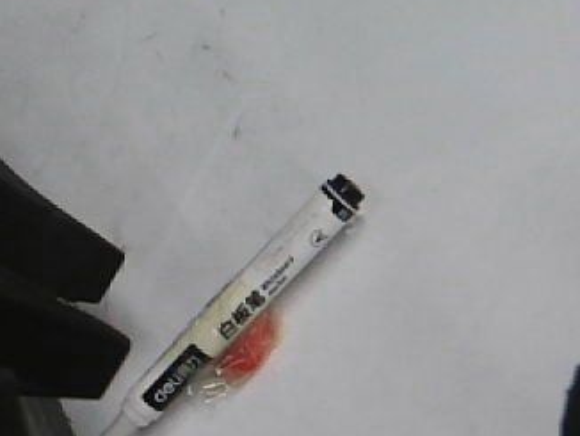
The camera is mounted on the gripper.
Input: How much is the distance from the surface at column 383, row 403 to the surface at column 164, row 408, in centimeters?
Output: Close to 8.0 cm.
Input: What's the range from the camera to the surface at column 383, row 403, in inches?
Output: Approximately 11.2 in.
